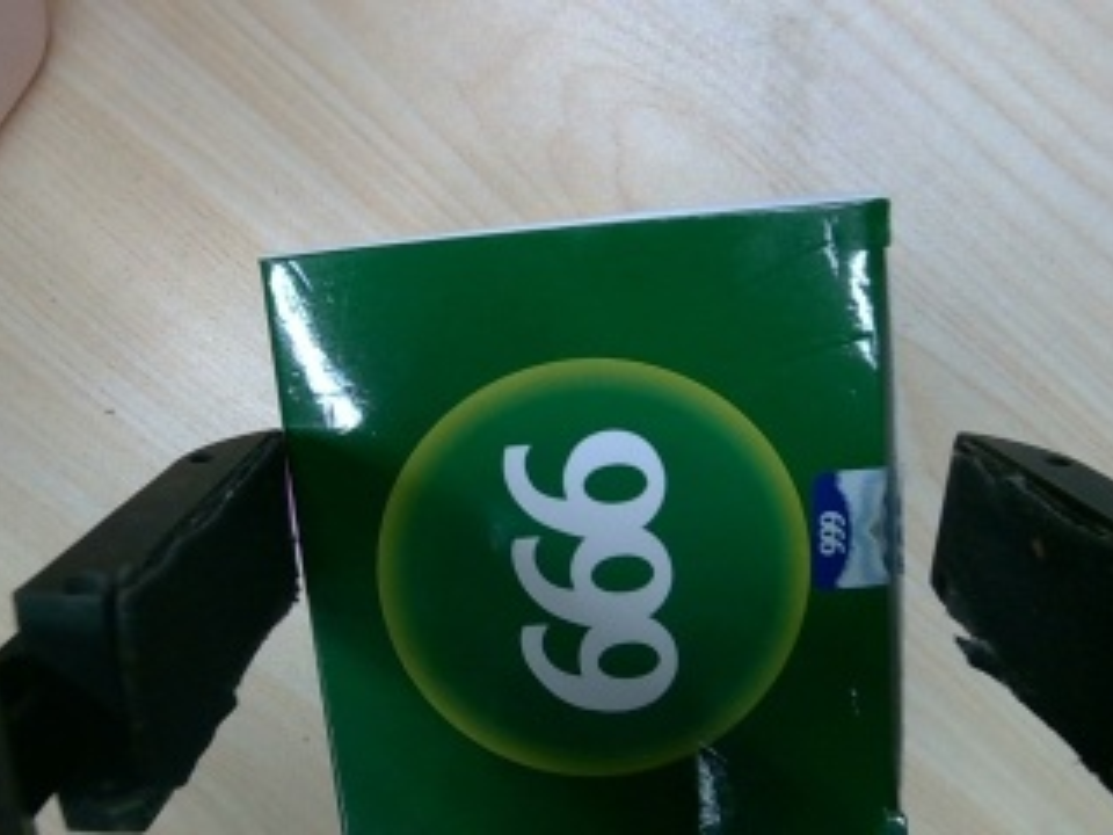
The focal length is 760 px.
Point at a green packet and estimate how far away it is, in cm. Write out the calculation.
Location: (586, 398)
Edges: (299, 536), (894, 515)
Size in pixels = sqrt((894 - 299)^2 + (536 - 515)^2) = 595 px
Actual size ≈ 6.9 cm
Depth = focal length * actual size / size in pixels = 760 * 6.9 / 595 = 8.8 cm
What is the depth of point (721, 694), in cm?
9.5
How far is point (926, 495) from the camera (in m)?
0.170
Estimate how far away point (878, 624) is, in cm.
9.3
